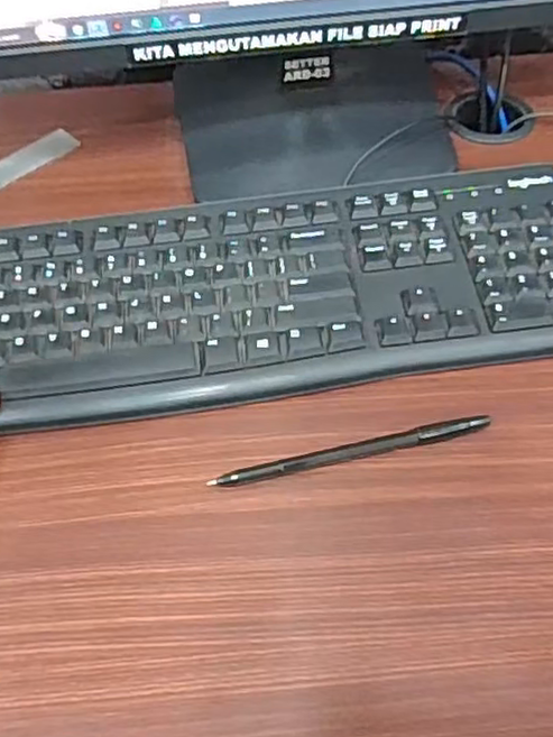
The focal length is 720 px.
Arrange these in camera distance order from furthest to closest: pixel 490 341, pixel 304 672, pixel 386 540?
pixel 490 341 > pixel 386 540 > pixel 304 672

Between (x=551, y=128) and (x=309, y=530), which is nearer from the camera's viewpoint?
(x=309, y=530)

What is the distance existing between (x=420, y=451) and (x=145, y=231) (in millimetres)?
225

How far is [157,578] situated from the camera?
350 millimetres

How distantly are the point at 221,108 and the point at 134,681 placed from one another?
0.418 m

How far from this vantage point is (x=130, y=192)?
0.517 m

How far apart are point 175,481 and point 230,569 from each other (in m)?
0.058

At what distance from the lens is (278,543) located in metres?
0.354

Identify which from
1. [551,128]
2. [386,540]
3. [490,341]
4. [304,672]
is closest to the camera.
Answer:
[304,672]

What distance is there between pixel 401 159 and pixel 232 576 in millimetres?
316

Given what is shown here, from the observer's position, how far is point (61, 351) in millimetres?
416

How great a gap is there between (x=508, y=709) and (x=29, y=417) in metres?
0.283

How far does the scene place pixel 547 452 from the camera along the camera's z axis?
37.6cm

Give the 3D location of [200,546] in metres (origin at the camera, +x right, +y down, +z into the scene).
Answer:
(-0.038, 0.090, 0.358)

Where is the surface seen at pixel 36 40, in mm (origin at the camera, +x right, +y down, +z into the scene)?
(-150, -205, 470)

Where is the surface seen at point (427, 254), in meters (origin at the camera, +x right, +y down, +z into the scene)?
(0.092, -0.069, 0.443)

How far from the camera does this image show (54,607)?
34.4 centimetres

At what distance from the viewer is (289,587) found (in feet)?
1.116

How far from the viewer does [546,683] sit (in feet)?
1.002

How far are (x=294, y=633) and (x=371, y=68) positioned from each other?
433mm

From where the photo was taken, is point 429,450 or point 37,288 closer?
point 429,450

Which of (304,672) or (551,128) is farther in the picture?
(551,128)

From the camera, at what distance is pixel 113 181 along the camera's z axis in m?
0.527
